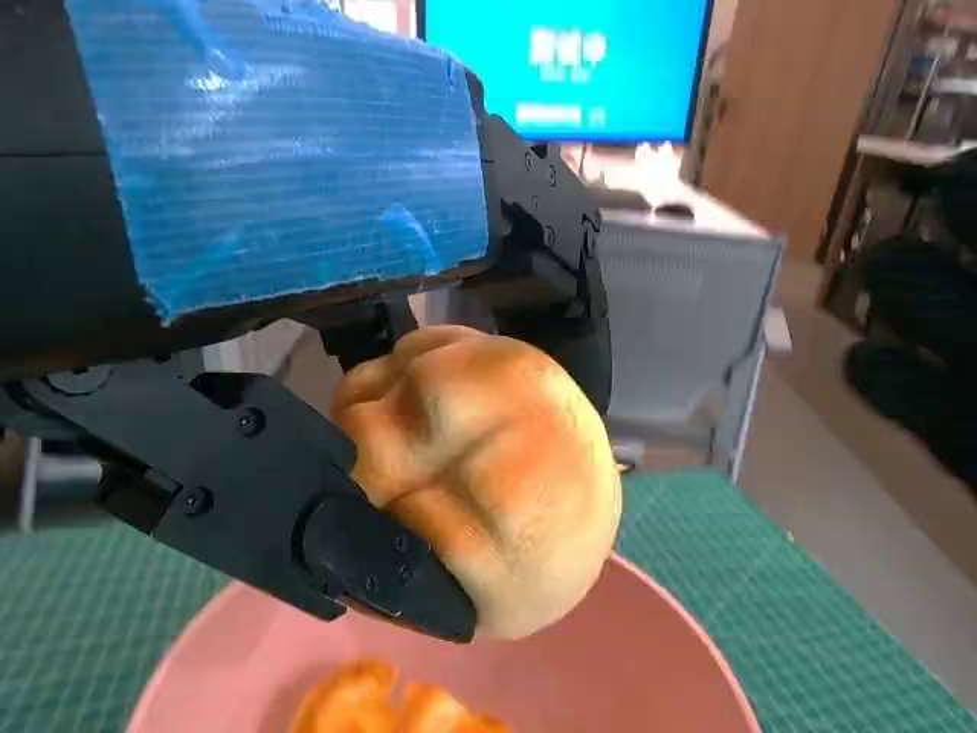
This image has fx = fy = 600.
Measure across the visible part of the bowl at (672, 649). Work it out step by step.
Actual size ≈ 18.9 cm
Edge pixels: (173, 644), (713, 644)
Size in pixels = 713 - 173 = 540 px
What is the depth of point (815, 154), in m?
3.023
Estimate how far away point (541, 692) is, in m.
0.269
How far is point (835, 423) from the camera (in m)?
2.069
